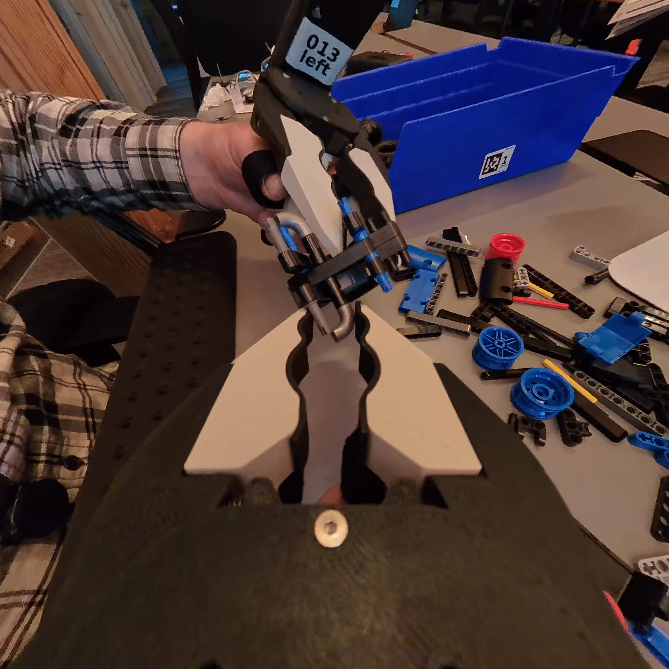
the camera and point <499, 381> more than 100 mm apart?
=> yes
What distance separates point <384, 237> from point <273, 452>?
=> 108 mm
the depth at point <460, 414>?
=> 76 mm
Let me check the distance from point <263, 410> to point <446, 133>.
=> 338 mm
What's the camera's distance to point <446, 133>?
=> 288 mm
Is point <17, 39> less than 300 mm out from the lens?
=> no
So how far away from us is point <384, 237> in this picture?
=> 135 mm
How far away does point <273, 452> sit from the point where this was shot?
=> 67 mm
